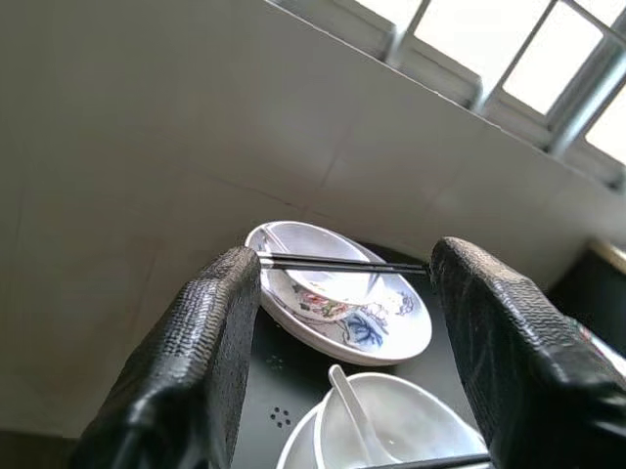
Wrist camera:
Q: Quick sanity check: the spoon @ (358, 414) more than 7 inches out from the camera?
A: yep
